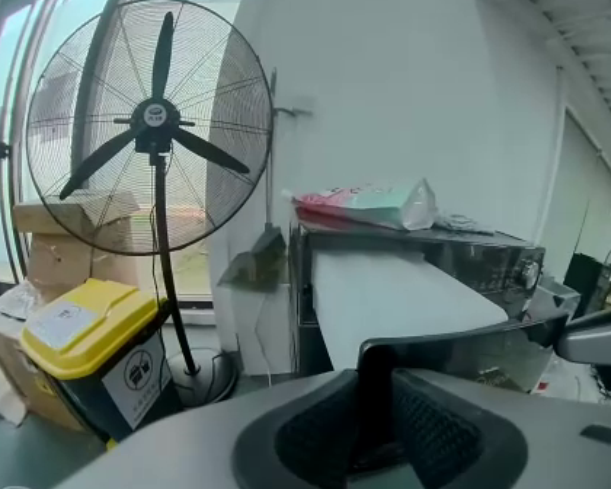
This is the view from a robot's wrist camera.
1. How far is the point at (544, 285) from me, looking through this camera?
100.2 centimetres.
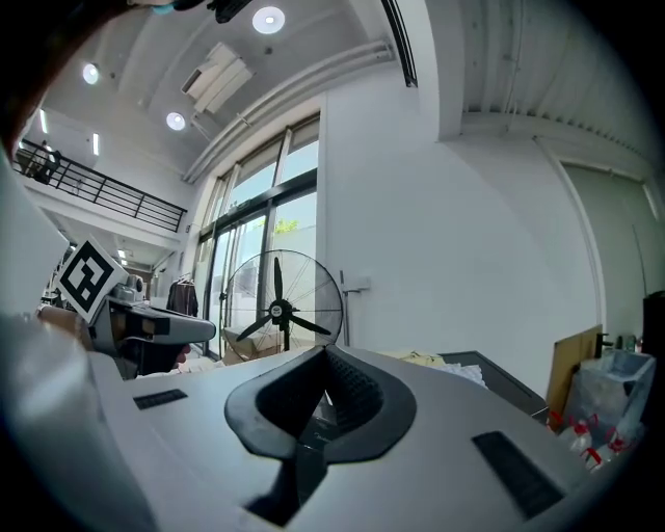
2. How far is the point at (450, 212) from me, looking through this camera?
85.0 centimetres.
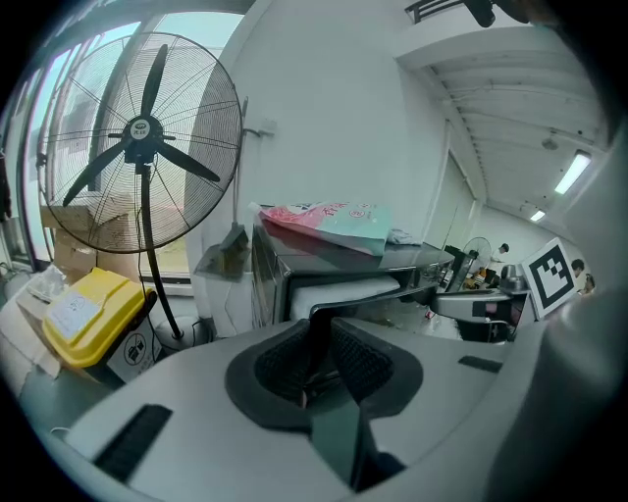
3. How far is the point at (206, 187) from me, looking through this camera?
48.4 centimetres.
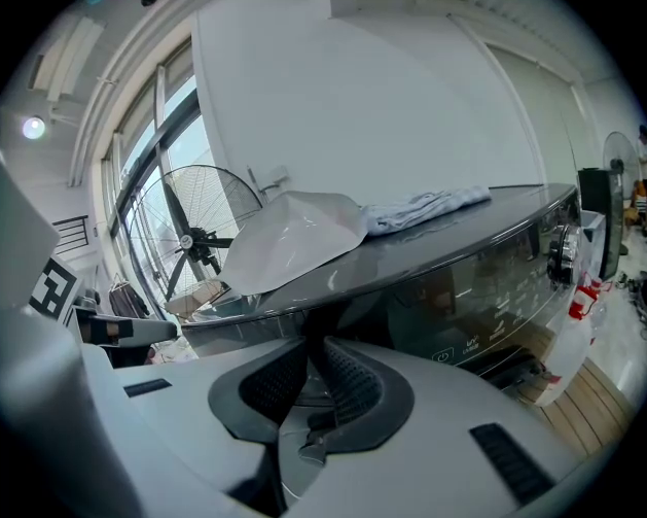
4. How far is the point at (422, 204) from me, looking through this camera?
18.3 centimetres.
